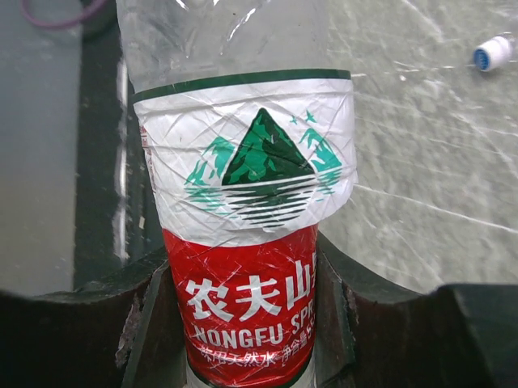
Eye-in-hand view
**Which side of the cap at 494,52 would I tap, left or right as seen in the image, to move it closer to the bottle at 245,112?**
right

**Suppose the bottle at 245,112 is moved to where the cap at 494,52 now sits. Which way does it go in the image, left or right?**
right

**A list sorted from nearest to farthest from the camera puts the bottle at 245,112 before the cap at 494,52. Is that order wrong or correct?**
correct

